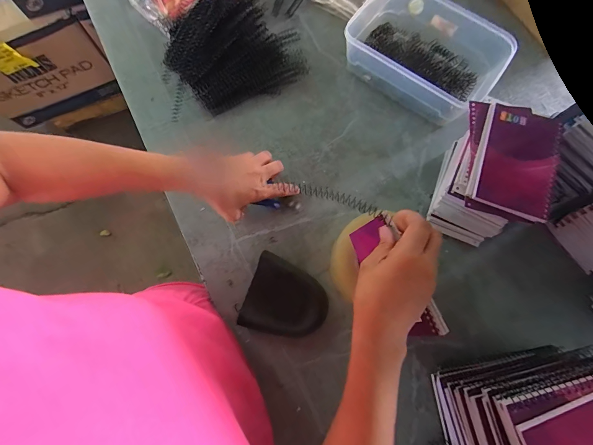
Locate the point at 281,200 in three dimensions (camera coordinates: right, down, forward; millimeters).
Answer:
(-22, -33, 440)

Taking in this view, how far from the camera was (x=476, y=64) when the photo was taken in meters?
0.51

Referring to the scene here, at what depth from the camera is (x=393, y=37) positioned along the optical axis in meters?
0.53

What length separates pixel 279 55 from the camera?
0.49 meters

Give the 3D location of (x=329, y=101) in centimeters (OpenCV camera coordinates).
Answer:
(5.5, -20.5, 50.0)

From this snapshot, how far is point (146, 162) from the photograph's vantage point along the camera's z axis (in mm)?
331

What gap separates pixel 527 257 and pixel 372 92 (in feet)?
1.17

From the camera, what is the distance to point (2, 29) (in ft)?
3.17

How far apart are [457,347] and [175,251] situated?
1.14 meters

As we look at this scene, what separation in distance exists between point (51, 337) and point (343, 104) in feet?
1.57

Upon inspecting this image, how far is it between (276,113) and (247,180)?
16.6 cm

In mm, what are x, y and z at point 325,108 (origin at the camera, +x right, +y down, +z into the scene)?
(49, -191, 496)

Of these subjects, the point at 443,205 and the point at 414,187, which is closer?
the point at 443,205

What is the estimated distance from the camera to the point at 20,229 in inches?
52.17

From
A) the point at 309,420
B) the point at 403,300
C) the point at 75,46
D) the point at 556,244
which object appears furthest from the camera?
the point at 75,46

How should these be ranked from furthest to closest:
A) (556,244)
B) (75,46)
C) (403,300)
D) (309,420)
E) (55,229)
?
(55,229)
(75,46)
(556,244)
(309,420)
(403,300)

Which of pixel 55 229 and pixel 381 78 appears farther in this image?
pixel 55 229

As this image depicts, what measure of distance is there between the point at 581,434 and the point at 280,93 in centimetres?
53.2

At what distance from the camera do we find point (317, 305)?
388 millimetres

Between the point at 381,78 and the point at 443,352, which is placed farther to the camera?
the point at 381,78

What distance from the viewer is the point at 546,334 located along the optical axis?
0.40 metres

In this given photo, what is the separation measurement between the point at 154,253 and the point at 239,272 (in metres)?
1.03

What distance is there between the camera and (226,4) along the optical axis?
1.543ft
